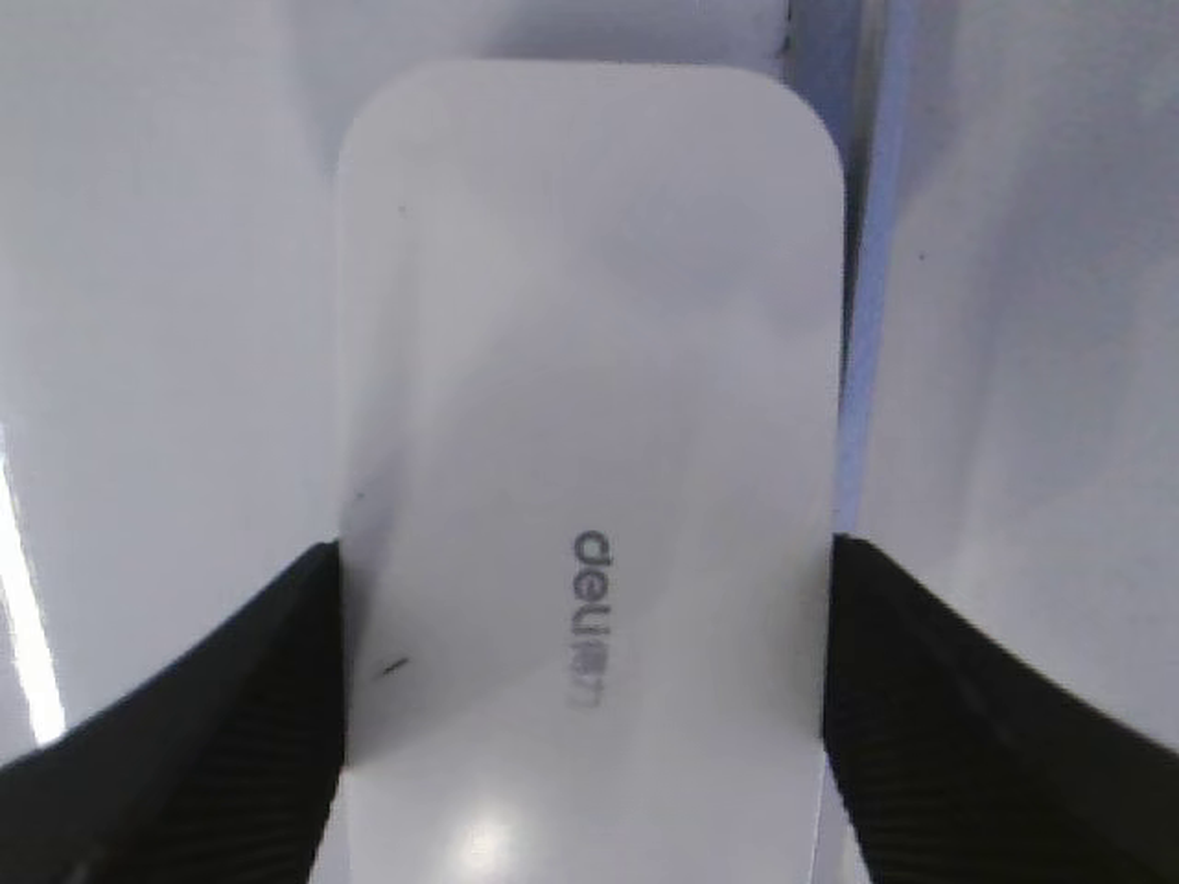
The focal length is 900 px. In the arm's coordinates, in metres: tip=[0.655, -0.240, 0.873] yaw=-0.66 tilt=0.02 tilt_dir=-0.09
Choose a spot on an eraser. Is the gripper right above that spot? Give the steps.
Eraser: at (590, 461)
Going straight down, the gripper lands at: (585, 598)
Error right in the image ≈ 0.001 m
Error up in the image ≈ 0.023 m
Image right, in the arm's axes = (cos(yaw), sin(yaw)) = (cos(-0.66), sin(-0.66)) = (0.790, -0.613)
Image up, in the arm's axes = (-sin(yaw), cos(yaw)) = (0.613, 0.790)
Move = error right * image right + error up * image up = 0.001 * (0.790, -0.613) + 0.023 * (0.613, 0.790) = (0.015, 0.018) m
Target = tip + move = (0.655, -0.240) + (0.015, 0.018) = (0.670, -0.222) m
Distance to move = sqrt(0.015^2 + 0.018^2) = 0.023 m
Lined up (within 0.02 m)? 0.023 >= 0.02, so no
